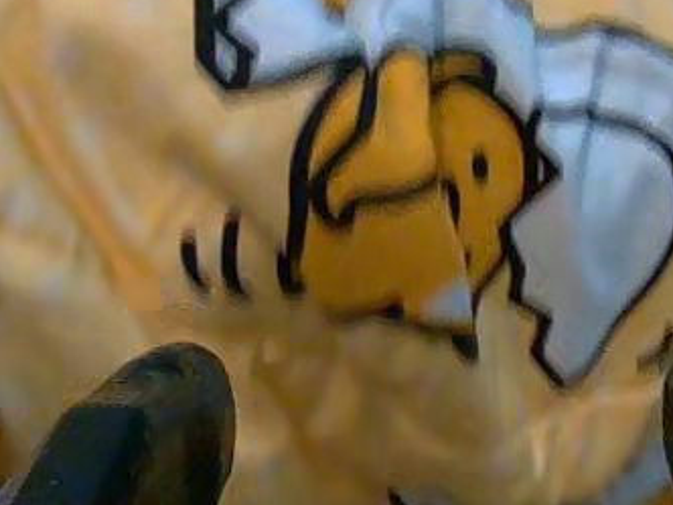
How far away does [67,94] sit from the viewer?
0.26 metres

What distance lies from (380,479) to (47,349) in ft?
0.49

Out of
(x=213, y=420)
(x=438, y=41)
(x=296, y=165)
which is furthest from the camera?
(x=438, y=41)

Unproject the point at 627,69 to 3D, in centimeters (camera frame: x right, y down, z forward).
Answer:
(12.1, -7.6, 33.9)

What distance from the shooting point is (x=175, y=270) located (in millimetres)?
267

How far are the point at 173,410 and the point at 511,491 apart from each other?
28.6 centimetres

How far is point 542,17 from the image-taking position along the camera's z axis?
0.34 m

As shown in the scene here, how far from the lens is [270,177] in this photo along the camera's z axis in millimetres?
255

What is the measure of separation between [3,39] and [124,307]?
0.290 ft

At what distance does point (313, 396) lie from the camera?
11.83 inches

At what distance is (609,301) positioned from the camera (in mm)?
337

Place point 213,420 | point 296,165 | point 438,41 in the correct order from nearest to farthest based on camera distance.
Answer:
point 213,420 < point 296,165 < point 438,41

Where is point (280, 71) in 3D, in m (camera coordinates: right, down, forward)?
(-0.017, -0.055, 0.255)

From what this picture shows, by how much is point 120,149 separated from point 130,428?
19.6 cm

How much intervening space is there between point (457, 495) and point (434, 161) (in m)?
0.16

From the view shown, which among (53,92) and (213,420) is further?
(53,92)

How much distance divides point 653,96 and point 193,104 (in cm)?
19.6

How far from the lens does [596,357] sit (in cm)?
34.4

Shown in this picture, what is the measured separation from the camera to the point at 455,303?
27.2 centimetres

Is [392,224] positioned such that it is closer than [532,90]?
Yes

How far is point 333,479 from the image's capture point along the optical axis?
32.5 cm

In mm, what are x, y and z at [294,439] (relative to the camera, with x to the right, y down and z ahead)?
(-15, 70, 304)

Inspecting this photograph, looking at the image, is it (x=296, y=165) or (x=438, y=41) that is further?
(x=438, y=41)
